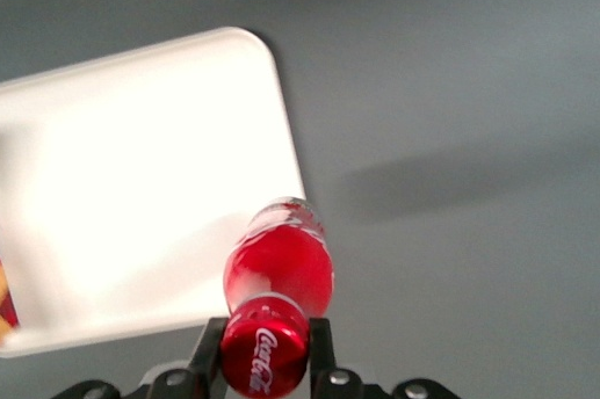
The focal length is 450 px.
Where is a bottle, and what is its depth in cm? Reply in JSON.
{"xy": [279, 275], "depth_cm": 17.4}
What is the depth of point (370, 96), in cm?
39.4
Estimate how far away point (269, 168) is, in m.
0.412
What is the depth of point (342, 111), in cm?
39.8
